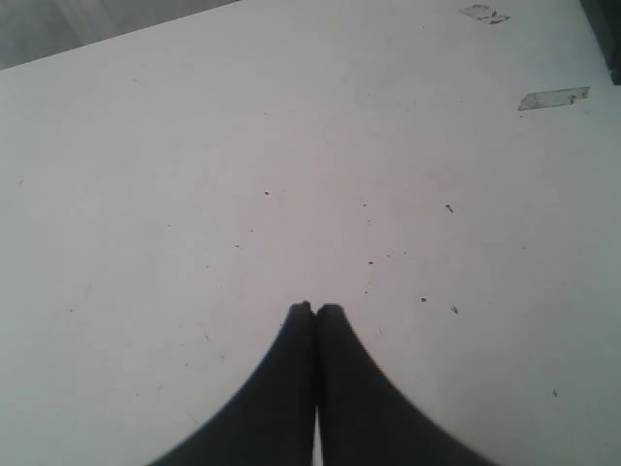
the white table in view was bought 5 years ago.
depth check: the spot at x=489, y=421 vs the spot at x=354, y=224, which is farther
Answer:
The spot at x=354, y=224
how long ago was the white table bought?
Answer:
it was bought 5 years ago.
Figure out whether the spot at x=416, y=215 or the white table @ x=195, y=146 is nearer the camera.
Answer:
The spot at x=416, y=215
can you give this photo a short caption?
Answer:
dark gripper over a scuffed white surface
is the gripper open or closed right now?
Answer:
looks closed
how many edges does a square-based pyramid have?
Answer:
eight edges
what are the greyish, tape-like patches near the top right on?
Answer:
on the white surface
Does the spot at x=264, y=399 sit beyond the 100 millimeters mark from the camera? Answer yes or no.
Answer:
No
